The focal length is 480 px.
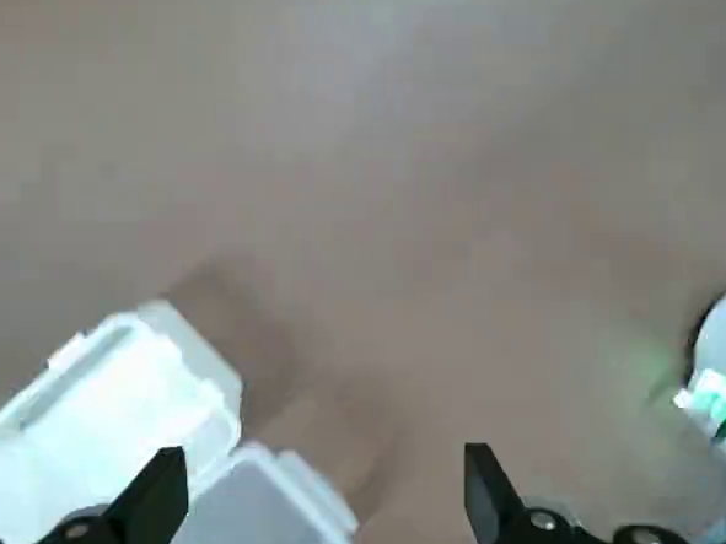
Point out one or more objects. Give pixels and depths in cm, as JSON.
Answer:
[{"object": "box", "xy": [90, 420], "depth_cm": 48.0}]

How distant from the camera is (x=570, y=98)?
0.500 meters

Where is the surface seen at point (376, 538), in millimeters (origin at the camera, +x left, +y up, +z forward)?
(-16, -313, 549)

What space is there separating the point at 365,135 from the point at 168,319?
25.8 centimetres

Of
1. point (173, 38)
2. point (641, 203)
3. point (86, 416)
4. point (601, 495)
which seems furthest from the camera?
point (601, 495)

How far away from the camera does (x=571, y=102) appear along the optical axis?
0.501 meters

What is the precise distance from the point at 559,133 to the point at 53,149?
0.503m

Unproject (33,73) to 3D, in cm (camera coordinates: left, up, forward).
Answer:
(30.1, 18.2, 43.0)

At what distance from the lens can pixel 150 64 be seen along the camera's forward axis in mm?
442

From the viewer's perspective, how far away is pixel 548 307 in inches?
21.01

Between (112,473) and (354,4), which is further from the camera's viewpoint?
(112,473)

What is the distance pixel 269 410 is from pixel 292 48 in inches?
14.54

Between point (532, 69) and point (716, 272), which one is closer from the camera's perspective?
point (532, 69)

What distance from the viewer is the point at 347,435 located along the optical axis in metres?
0.525

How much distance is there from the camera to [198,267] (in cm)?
47.6

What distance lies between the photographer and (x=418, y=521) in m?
0.553

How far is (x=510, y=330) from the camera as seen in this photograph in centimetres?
53.2

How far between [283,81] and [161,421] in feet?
1.208
